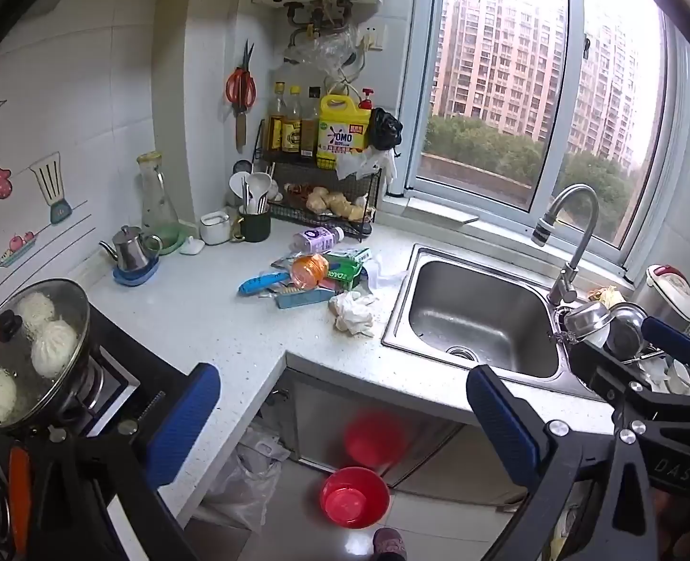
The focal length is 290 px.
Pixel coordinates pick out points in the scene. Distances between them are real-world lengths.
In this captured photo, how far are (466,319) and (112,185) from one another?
1061mm

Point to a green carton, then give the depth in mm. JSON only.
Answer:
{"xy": [347, 269], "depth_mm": 596}

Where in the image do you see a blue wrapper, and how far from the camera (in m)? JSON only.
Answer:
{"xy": [262, 281], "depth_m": 0.565}

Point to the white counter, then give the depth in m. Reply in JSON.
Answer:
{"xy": [204, 308], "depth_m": 0.527}

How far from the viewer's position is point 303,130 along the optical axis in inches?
28.64

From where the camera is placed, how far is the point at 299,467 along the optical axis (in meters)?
0.911

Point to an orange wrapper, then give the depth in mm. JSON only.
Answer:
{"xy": [309, 269], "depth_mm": 529}

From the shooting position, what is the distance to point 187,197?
0.662 meters

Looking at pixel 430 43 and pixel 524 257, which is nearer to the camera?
pixel 430 43

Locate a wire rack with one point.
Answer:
[322, 184]

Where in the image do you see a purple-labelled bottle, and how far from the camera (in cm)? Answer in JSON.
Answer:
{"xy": [319, 239], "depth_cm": 68.7}

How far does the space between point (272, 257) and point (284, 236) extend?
10.4cm

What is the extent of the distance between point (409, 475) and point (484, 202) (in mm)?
886

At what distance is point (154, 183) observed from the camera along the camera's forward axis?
556mm

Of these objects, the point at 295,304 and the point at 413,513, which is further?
the point at 413,513

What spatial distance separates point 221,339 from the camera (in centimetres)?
47.5

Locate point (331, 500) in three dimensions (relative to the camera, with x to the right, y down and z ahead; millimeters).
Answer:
(-43, 793, 823)

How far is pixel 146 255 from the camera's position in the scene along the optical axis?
0.566 meters

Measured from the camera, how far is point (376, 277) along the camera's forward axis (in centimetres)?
61.8

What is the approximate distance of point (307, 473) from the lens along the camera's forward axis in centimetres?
89.6

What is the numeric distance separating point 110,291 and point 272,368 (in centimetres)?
45.5

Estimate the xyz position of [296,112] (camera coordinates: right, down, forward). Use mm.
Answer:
(-133, -471, 707)

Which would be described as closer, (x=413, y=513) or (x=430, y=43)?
(x=430, y=43)
